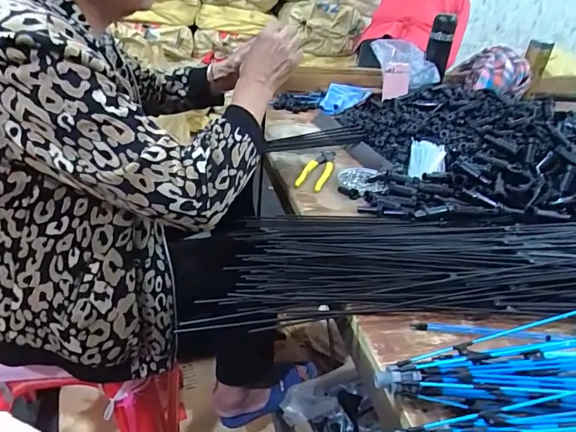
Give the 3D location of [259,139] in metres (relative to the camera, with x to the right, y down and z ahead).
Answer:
(-0.043, -0.112, 0.631)

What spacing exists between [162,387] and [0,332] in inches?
23.65

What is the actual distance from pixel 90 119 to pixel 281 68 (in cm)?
30.2

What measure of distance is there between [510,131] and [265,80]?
468 millimetres

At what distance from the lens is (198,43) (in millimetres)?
2131

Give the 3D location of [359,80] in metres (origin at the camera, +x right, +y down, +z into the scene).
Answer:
(0.194, -0.370, 1.167)

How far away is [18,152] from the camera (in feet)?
1.697

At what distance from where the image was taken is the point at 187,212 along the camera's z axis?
1.746 feet

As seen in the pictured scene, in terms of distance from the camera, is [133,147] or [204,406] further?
[204,406]

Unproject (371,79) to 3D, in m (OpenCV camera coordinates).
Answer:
(0.228, -0.370, 1.163)

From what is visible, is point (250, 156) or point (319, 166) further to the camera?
point (319, 166)

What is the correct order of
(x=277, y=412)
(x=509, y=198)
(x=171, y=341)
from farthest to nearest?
1. (x=277, y=412)
2. (x=171, y=341)
3. (x=509, y=198)

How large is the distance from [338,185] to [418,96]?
0.451m

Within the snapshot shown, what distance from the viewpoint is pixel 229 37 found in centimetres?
211.2

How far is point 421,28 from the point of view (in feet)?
5.251

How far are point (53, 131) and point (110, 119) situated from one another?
0.215 feet

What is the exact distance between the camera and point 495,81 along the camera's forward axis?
1.131 meters

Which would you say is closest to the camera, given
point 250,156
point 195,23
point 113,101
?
point 113,101

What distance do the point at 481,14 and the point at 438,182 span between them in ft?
7.522

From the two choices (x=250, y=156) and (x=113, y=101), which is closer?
(x=113, y=101)

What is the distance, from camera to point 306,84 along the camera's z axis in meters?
1.134

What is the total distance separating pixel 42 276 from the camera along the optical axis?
61.8 centimetres

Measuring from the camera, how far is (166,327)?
0.721 meters
